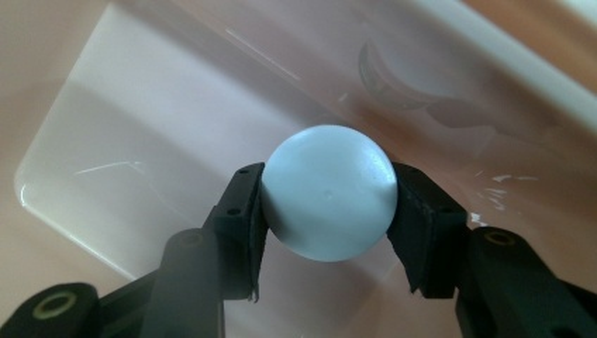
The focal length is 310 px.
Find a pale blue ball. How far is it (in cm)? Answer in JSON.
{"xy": [328, 192], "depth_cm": 8.3}
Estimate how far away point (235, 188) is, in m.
0.09
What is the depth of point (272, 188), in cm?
8.5
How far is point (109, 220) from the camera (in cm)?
17.3
